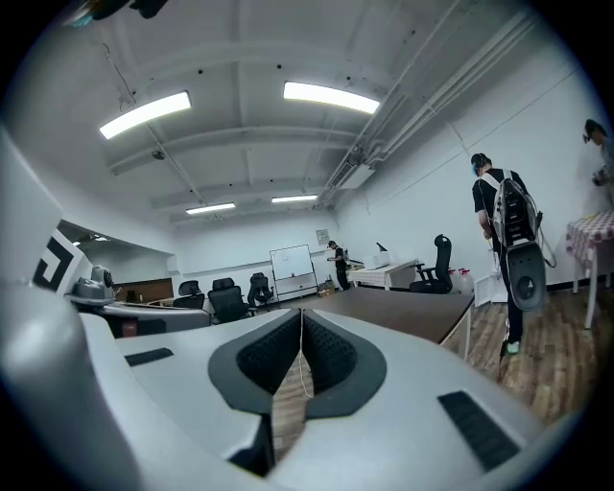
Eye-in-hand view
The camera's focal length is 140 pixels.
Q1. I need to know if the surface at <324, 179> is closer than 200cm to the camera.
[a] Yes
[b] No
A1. [b] No

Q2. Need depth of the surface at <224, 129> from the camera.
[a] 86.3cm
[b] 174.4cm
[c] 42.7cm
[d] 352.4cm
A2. [b] 174.4cm

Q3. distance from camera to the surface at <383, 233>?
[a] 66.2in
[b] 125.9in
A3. [b] 125.9in

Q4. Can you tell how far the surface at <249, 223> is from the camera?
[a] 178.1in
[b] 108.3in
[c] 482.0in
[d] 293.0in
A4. [a] 178.1in

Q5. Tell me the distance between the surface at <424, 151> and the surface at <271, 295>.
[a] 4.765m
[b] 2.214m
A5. [a] 4.765m

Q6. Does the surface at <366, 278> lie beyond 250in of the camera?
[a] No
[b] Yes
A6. [a] No

